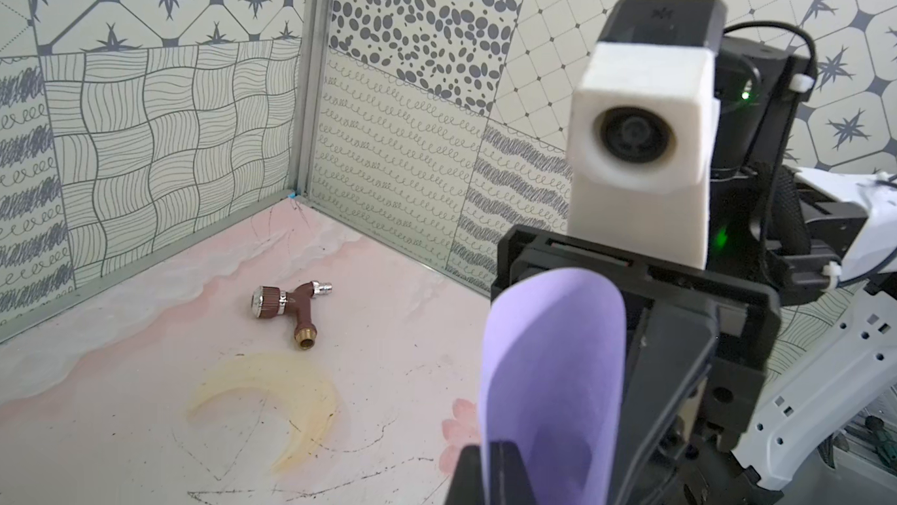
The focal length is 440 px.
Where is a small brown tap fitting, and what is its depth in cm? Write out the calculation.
Location: (275, 302)
Opposite edges: (253, 296), (310, 314)
Apparent size = sqrt((310 - 253)**2 + (314 - 296)**2) = 60 px
Real size ~ 7.4 cm
Distance from the camera = focal length * real size / apparent size = 440 * 7.4 / 60 = 54.3 cm
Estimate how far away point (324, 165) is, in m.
0.888
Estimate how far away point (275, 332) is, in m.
0.579
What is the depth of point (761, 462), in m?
0.425
